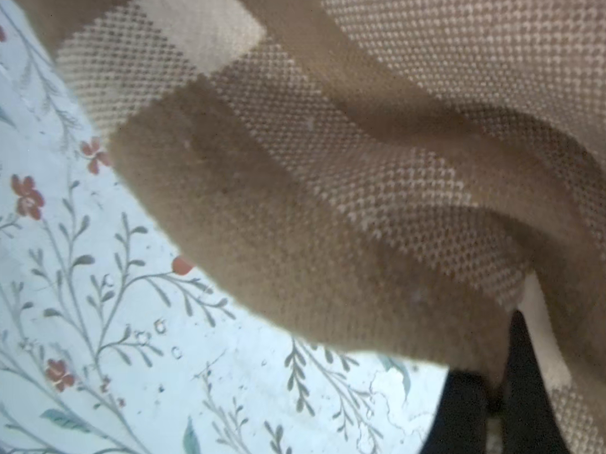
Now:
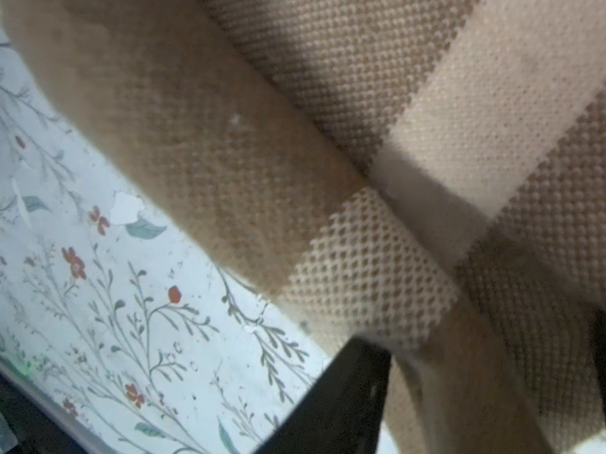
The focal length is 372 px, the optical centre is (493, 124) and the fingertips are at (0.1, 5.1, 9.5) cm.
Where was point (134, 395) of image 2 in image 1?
[58, 374]
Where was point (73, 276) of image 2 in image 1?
[17, 212]
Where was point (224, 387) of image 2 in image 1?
[214, 383]
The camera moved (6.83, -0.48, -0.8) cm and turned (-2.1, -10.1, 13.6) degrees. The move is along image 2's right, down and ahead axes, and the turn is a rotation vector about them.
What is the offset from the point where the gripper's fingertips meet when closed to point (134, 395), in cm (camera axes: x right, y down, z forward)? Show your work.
In image 1: (58, 374)
Lens distortion: small
Corrected for the turn = (58, 374) rotated by (2.1, 10.1, -13.6) degrees = (249, 392)
Parallax in x = 249 − 134 = 115 px
Pixels from centre = 249 − 493 = -244 px
Depth = (focal length × move right − pixels from centre × move ahead) / parallax = (372 × 6.83 − (-244) × (-0.8)) / 115 = (2540.76 − 195.2) / 115 = 2345.56 / 115 = 20.4 cm
Right of the camera ≈ -19.8 cm
Down from the camera ≈ 14.0 cm
Offset = (right, down, depth) − fingertips = (-19.8, 14.0, 20.4) − (0.1, 5.1, 9.5) = (-19.9, 8.9, 10.9) cm
Between the fingers? no
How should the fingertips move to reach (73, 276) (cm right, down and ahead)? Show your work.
In image 1: (17, 212)
Lens distortion: small
Corrected for the turn = (17, 212) rotated by (2.1, 10.1, -13.6) degrees = (187, 267)
Parallax in x = 187 − 73 = 114 px
Pixels from centre = 187 − 493 = -306 px
Depth = (focal length × move right − pixels from centre × move ahead) / parallax = (372 × 6.83 − (-306) × (-0.8)) / 114 = (2540.76 − 244.8) / 114 = 2295.96 / 114 = 20.1 cm
Right of the camera ≈ -22.8 cm
Down from the camera ≈ 7.8 cm
Offset = (right, down, depth) − fingertips = (-22.8, 7.8, 20.1) − (0.1, 5.1, 9.5) = (-22.9, 2.7, 10.6) cm
Between the fingers? no
